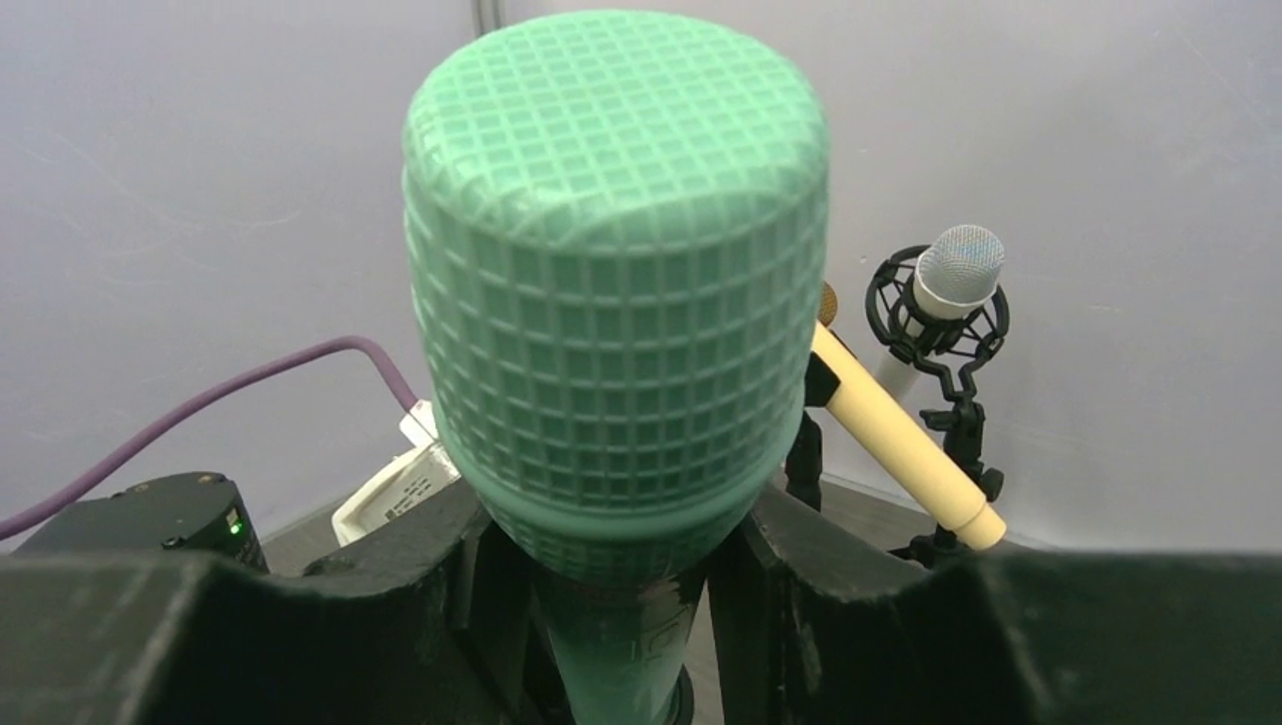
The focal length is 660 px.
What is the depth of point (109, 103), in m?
0.552
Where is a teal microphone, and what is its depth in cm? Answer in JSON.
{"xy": [616, 129], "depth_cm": 6.0}
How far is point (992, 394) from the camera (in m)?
0.592
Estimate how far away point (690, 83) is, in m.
0.066
